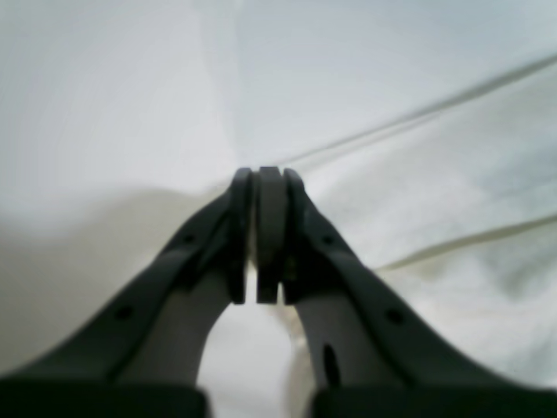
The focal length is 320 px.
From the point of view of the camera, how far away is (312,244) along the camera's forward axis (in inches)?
3.33

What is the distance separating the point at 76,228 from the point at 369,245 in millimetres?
180

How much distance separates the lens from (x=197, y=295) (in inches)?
3.17

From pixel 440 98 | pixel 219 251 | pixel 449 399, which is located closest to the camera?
pixel 449 399

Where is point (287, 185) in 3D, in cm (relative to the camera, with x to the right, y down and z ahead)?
(0.3, -0.8, 10.4)

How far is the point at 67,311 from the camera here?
0.204 meters

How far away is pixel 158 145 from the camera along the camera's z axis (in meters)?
0.179

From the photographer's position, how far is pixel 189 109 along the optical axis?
17.3 centimetres

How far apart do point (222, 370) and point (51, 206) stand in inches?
5.97

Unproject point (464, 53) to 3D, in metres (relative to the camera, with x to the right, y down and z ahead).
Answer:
(0.084, -0.071, 0.148)

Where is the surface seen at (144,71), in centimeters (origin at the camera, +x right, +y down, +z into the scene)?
(-7.7, -7.8, 17.6)

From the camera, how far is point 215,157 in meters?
0.173

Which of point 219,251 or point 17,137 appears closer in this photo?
point 219,251

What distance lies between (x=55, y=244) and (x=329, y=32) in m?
0.209

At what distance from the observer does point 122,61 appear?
0.178 meters

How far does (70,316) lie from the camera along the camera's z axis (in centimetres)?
20.3

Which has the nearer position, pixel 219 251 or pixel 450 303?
pixel 219 251

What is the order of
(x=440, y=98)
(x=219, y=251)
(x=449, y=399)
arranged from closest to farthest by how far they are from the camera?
(x=449, y=399) < (x=219, y=251) < (x=440, y=98)

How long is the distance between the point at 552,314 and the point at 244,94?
18.7 cm

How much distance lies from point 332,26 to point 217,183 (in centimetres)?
9.8

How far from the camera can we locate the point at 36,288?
0.207 m

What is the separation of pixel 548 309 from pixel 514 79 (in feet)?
0.360

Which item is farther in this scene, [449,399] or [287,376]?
[287,376]
